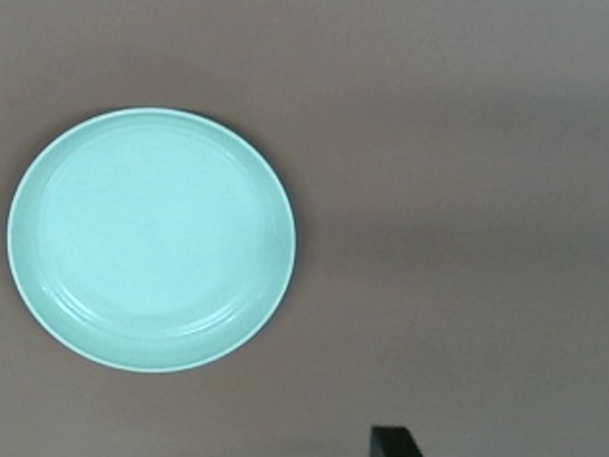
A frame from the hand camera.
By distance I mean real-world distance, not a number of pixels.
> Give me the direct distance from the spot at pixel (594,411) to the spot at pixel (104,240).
0.407 m
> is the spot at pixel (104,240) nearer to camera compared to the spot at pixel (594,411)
yes
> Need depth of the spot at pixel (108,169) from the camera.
0.503 m
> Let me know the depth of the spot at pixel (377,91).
0.511 m
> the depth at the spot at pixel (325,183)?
0.532 m
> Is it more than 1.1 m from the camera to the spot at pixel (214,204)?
no
